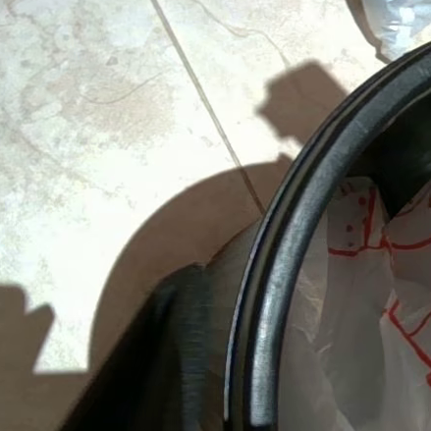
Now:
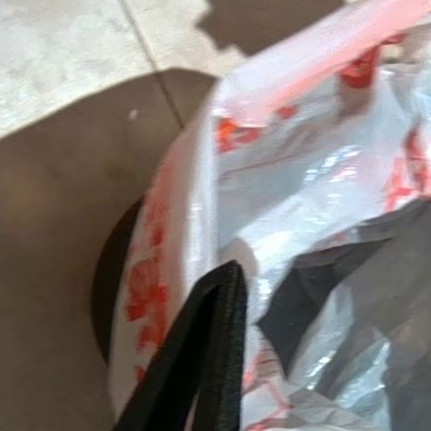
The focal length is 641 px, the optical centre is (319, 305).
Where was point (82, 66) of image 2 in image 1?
[174, 182]
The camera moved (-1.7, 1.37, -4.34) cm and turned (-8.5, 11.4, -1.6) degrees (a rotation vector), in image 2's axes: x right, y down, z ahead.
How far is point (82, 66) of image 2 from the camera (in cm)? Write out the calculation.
In image 1: (174, 182)
Lens distortion: small
With the camera's turn undone = (174, 182) rotated by (8.5, -11.4, 1.6) degrees = (27, 60)
Parallax in x = 27 - 82 = -55 px
Pixels from centre = 27 - 319 = -292 px
Depth = (focal length * move right - pixels from centre * move ahead) / parallax = (641 * (-1.7) - (-292) * (-4.34)) / (-55) = (-1089.7 - 1267.28) / (-55) = -2356.98 / (-55) = 42.9 cm
